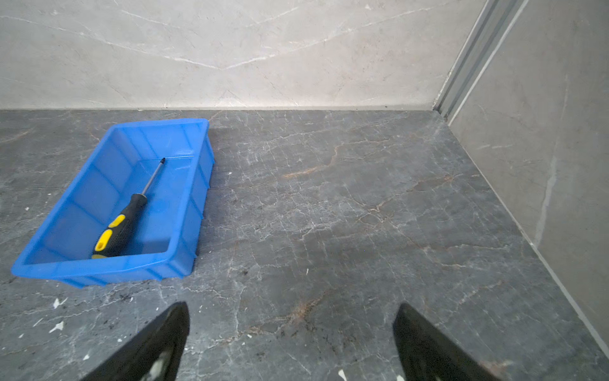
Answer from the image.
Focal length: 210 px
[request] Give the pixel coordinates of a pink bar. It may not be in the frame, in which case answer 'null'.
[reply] null
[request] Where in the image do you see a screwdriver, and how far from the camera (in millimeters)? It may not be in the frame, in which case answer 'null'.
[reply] column 124, row 224, 241 millimeters
